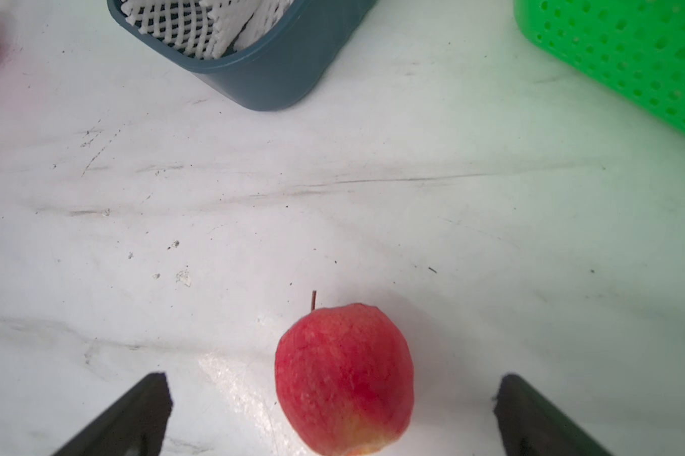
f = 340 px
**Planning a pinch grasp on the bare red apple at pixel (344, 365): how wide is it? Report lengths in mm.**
About 55 mm.

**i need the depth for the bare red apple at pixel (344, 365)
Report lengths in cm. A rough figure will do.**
Depth: 13 cm.

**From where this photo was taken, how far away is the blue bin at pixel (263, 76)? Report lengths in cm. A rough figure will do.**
The depth is 19 cm.

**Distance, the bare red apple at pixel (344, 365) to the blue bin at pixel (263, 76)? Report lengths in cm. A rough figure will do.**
About 15 cm, straight-line.

